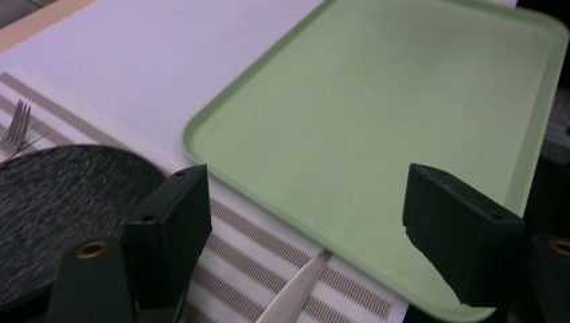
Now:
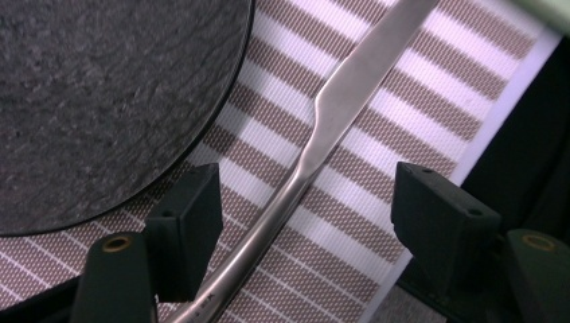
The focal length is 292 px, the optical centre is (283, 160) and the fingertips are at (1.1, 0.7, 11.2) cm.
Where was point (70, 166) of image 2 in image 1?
out of view
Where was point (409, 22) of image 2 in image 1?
[302, 290]
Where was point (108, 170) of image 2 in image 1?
out of view
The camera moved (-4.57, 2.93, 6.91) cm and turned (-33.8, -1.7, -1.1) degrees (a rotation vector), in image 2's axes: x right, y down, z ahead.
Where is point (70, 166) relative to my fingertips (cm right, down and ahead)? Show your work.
Same point in image 1: out of view, so can't triangulate
Estimated depth: about 13.4 cm
Right of the camera = (x - centre x) * depth / focal length = (70 - 283) * 13.4 / 292 = -9.8 cm
Down from the camera = (y - centre y) * depth / focal length = (166 - 160) * 13.4 / 292 = 0.3 cm
From the fingertips = (right, down, depth) - fingertips = (-9.8, 0.3, 13.4) - (1.1, 0.7, 11.2) = (-10.9, -0.4, 2.2) cm
Would the fingertips close on that exact spot? no
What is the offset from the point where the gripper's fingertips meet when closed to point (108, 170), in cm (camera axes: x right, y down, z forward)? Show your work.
Same point in image 1: out of view, so can't triangulate
Estimated depth: about 13.1 cm
Right of the camera = (x - centre x) * depth / focal length = (108 - 283) * 13.1 / 292 = -7.9 cm
Down from the camera = (y - centre y) * depth / focal length = (170 - 160) * 13.1 / 292 = 0.4 cm
From the fingertips = (right, down, depth) - fingertips = (-7.9, 0.4, 13.1) - (1.1, 0.7, 11.2) = (-9.0, -0.3, 1.9) cm
Would the fingertips close on that exact spot? no
